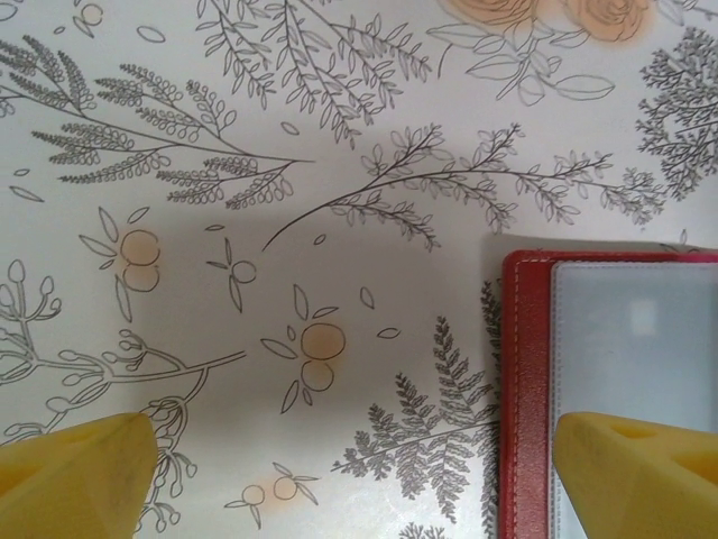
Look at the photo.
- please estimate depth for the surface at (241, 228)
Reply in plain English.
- The surface at (241, 228) has a depth from the camera of 0.126 meters.
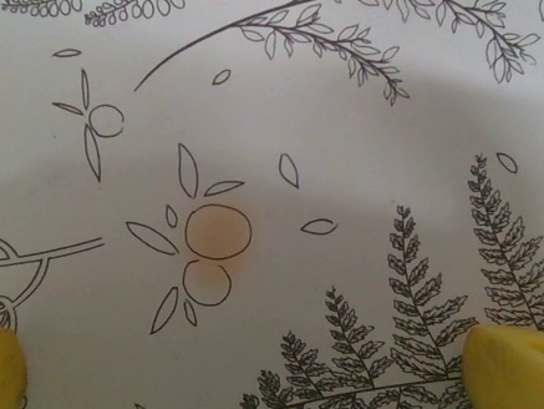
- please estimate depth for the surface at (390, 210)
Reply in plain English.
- The surface at (390, 210) has a depth from the camera of 0.096 meters.
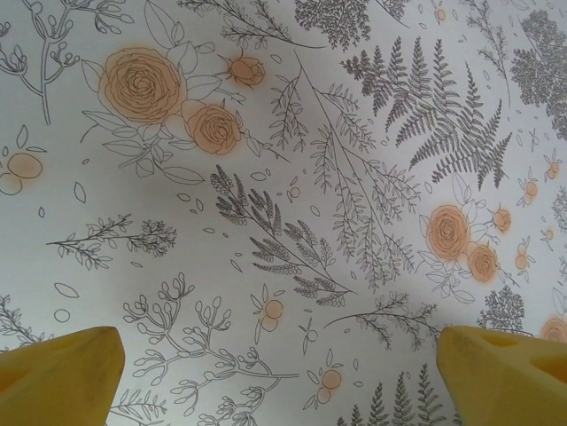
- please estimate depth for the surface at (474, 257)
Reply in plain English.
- The surface at (474, 257) has a depth from the camera of 0.254 meters.
